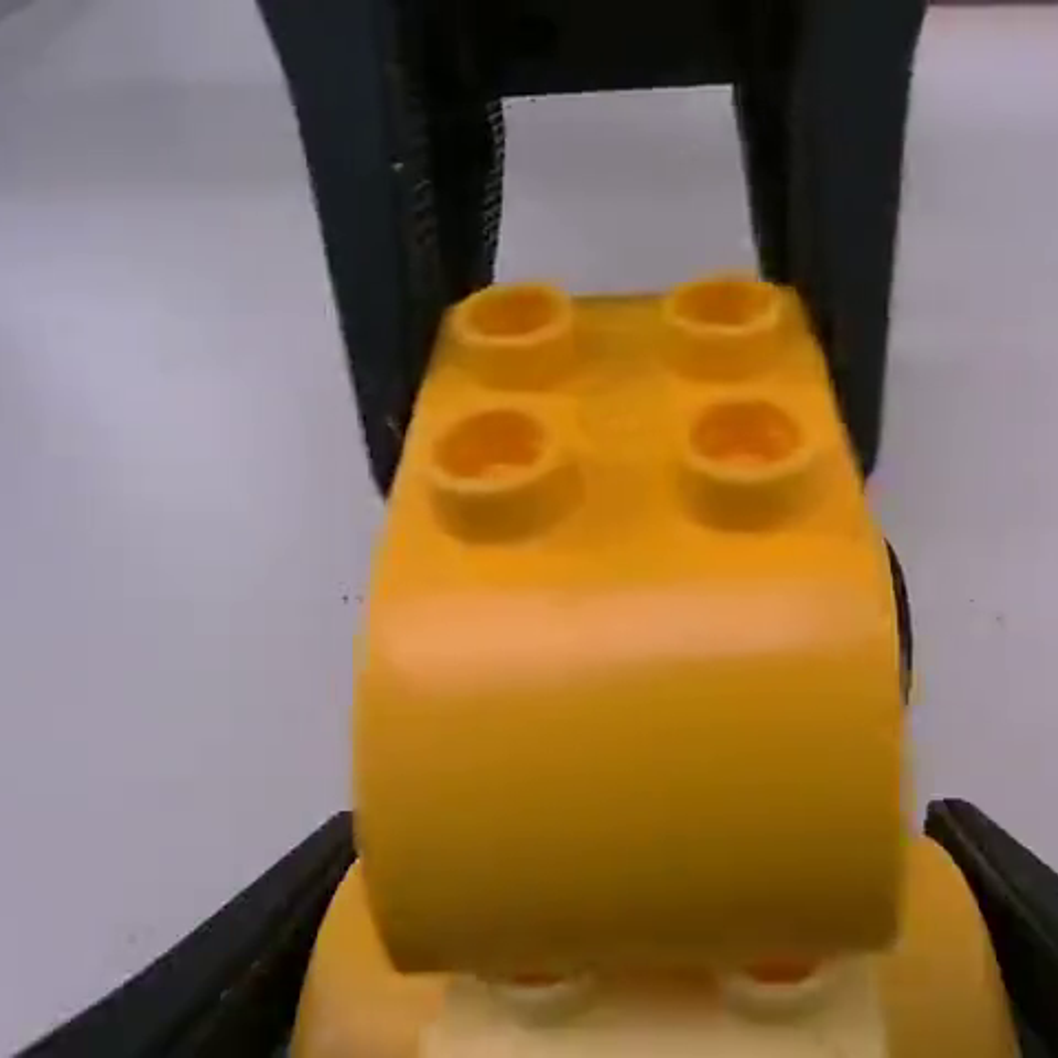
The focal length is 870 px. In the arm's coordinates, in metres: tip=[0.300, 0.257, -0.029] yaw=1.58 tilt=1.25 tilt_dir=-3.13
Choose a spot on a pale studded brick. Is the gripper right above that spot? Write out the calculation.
Pale studded brick: at (653, 1028)
Going straight down, the gripper lands at: (661, 855)
Gap right in the picture ≈ 0.000 m
Gap up in the picture ≈ -0.025 m
Picture right, in the arm's axes = (cos(yaw), sin(yaw)) = (cos(1.58), sin(1.58)) = (-0.009, 1.000)
Picture up, in the arm's axes = (-sin(yaw), cos(yaw)) = (-1.000, -0.009)
Move = gap right · picture right + gap up · picture up = 0.000 · (-0.009, 1.000) + (-0.025) · (-1.000, -0.009) = (0.025, 0.000) m
New position = tip + move = (0.300, 0.257) + (0.025, 0.000) = (0.325, 0.257) m
Distance to move = √(0.025² + 0.000²) = 0.025 m
Lined up (within 0.02 m)? 0.025 ≥ 0.02, so no
